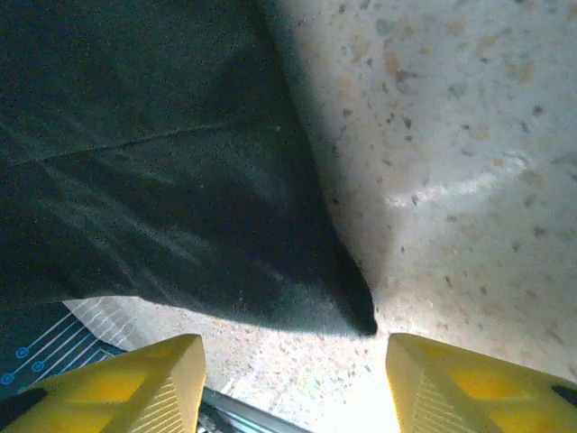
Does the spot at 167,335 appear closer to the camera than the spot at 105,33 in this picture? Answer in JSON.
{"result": false}
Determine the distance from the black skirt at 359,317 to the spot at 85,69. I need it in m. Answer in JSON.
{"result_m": 0.119}
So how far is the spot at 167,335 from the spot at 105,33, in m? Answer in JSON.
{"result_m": 0.260}
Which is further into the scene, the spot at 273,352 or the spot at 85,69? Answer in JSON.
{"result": "spot at 273,352"}
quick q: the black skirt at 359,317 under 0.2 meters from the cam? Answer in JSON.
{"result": true}
